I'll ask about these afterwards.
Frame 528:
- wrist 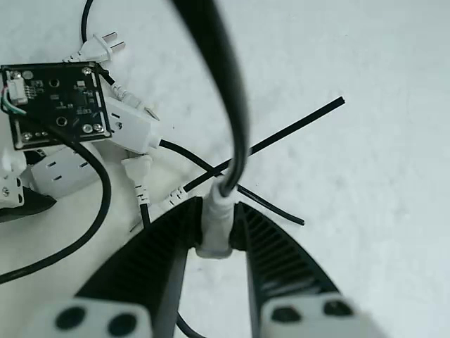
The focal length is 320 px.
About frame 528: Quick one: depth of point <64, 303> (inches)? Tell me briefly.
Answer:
That's 3.0 inches.
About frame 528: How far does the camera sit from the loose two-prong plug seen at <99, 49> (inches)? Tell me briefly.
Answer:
Looks like 10.7 inches.
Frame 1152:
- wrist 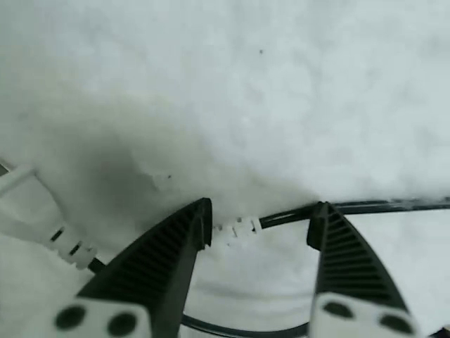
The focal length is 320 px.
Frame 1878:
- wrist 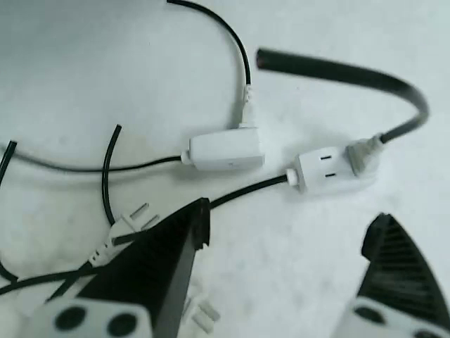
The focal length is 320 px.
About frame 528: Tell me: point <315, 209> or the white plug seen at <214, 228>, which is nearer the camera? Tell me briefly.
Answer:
The white plug seen at <214, 228> is closer to the camera.
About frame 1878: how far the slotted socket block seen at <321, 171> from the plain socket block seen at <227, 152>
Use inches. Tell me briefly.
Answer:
About 2.5 inches apart.
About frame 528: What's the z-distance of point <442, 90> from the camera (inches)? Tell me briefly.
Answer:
About 11.0 inches from the camera.
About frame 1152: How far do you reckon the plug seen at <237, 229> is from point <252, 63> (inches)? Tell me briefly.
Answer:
2.8 inches
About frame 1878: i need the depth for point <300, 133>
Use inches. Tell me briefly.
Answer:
9.3 inches, roughly.
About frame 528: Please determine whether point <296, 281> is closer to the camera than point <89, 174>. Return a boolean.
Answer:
true
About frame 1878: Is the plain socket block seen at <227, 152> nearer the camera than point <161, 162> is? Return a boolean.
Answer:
true
